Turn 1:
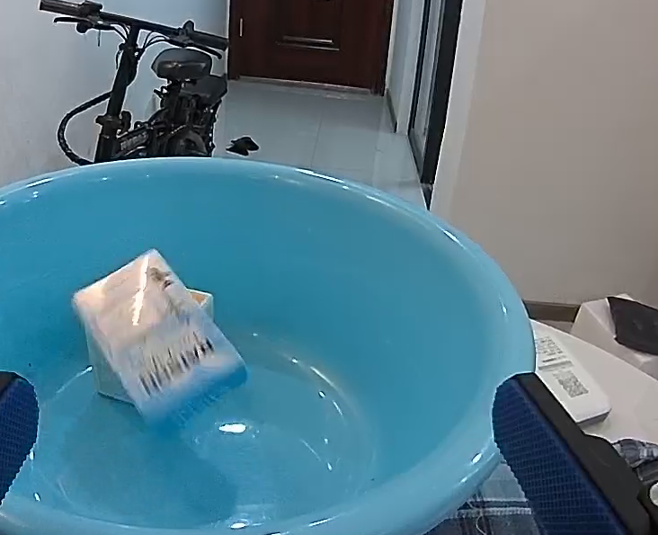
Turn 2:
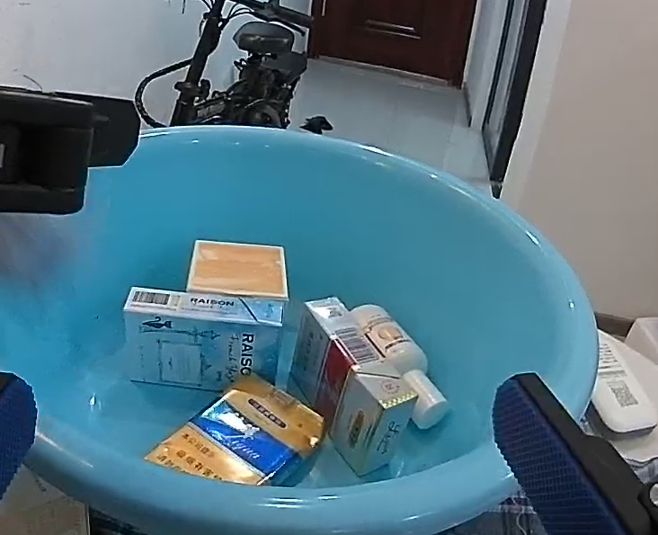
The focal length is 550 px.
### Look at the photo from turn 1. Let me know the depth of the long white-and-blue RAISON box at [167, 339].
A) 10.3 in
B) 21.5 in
A

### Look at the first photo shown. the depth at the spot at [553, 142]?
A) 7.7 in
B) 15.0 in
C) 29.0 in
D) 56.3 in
D

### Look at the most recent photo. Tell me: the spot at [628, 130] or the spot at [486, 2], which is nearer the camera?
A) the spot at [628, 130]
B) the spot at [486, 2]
A

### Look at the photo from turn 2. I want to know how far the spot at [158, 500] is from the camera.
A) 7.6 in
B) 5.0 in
B

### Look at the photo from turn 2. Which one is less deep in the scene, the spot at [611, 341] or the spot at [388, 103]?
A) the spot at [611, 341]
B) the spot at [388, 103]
A

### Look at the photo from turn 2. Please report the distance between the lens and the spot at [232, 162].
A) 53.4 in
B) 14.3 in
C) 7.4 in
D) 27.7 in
B

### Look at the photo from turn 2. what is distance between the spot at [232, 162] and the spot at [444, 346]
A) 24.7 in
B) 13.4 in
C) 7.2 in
C

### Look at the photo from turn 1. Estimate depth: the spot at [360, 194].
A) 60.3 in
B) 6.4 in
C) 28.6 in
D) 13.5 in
D

